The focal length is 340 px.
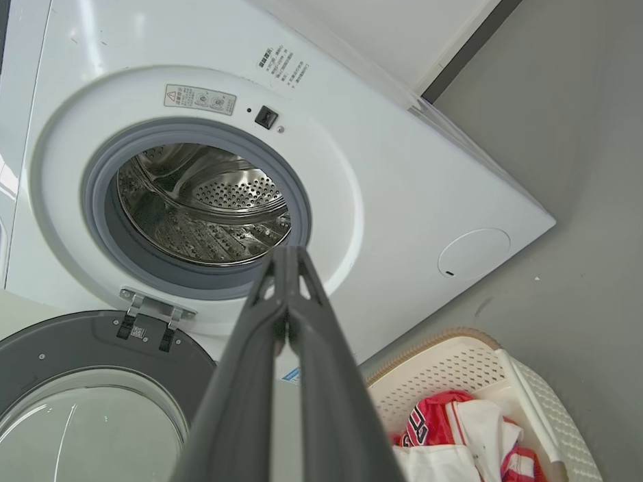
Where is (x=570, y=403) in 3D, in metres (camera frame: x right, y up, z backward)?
(0.324, -0.213, -0.471)

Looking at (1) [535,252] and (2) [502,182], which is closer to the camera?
(2) [502,182]

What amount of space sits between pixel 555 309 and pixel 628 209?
170mm

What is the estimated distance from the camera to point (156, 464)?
0.512m

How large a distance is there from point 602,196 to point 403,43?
1.970 ft

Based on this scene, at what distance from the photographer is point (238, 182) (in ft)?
2.876

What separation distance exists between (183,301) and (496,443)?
52.9 cm

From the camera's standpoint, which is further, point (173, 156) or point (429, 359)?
point (173, 156)

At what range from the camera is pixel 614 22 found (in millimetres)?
629

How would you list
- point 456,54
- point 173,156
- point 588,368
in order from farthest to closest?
1. point 456,54
2. point 173,156
3. point 588,368

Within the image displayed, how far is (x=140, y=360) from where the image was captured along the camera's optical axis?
537 mm

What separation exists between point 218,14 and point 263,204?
0.624 metres

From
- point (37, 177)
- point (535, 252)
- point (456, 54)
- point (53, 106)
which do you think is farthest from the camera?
point (456, 54)

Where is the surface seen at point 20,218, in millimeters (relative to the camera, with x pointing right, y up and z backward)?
(-444, 33, -445)

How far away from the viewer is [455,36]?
2.929ft

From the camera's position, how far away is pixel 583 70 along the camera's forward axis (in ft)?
2.127

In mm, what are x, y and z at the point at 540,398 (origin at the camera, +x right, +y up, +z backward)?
(229, -166, -377)

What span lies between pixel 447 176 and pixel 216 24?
332 mm

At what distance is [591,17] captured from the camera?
677mm

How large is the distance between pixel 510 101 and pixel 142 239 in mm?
812

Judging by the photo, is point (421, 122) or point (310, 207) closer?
point (421, 122)

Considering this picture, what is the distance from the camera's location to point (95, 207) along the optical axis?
0.459 meters

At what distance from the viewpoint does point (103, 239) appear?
19.64 inches
